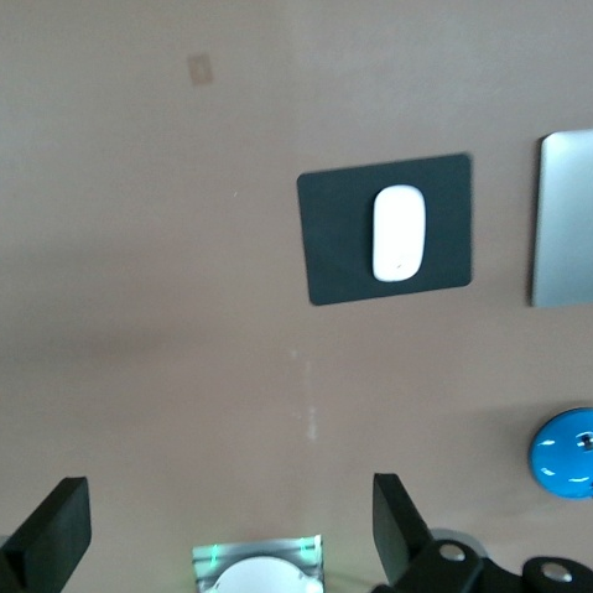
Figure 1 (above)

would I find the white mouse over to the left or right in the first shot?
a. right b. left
a.
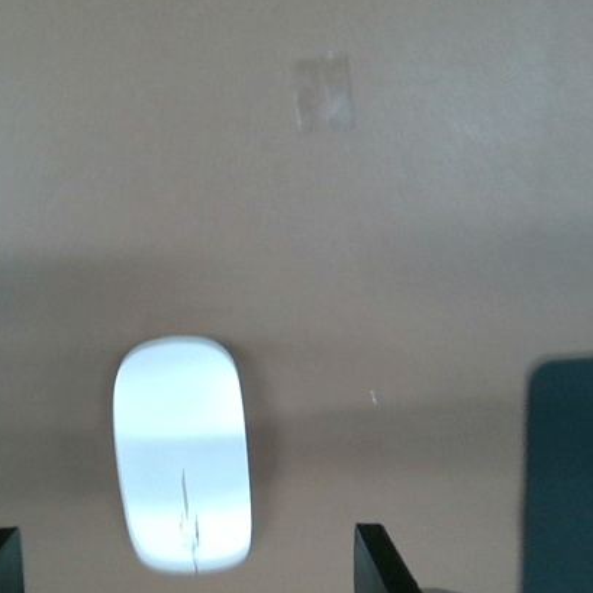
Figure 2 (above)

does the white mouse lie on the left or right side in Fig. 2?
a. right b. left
b.
